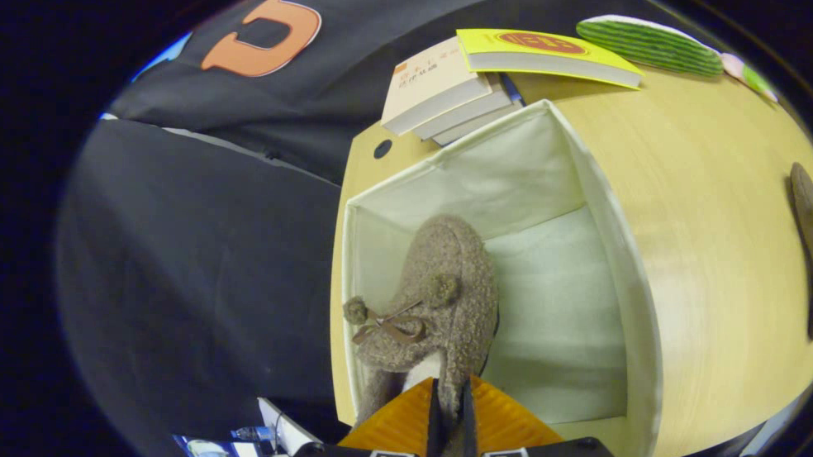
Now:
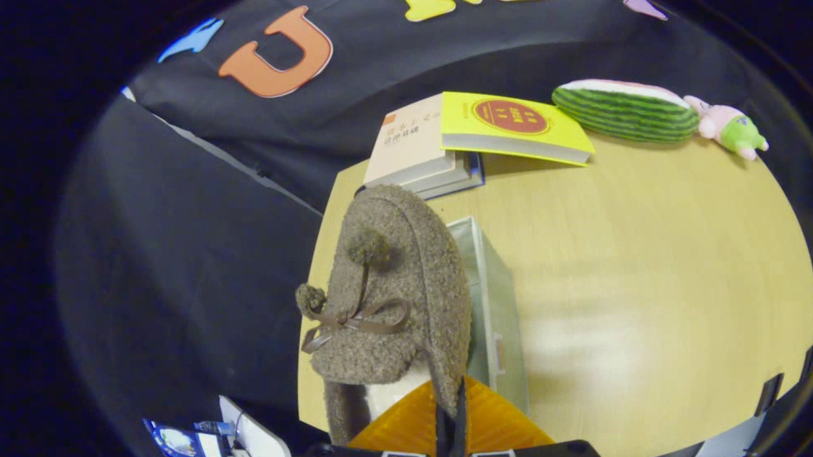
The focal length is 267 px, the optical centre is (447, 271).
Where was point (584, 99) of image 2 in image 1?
[613, 29]
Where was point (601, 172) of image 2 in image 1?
[658, 96]
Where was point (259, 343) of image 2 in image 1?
[294, 336]
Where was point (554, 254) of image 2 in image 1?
[641, 182]
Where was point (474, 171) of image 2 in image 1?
[515, 97]
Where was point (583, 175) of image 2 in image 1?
[642, 99]
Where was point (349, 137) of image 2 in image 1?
[358, 97]
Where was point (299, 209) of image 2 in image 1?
[318, 185]
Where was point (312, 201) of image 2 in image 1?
[330, 174]
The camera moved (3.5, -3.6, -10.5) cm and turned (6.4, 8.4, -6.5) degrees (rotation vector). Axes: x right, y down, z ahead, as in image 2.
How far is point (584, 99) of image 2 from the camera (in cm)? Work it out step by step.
Same point in image 1: (613, 29)
Lens distortion: too large to triangulate
Depth by eye ≈ 32.1 cm
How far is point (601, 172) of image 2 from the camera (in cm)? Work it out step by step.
Same point in image 1: (658, 96)
Lens distortion: too large to triangulate
Depth by eye ≈ 38.3 cm
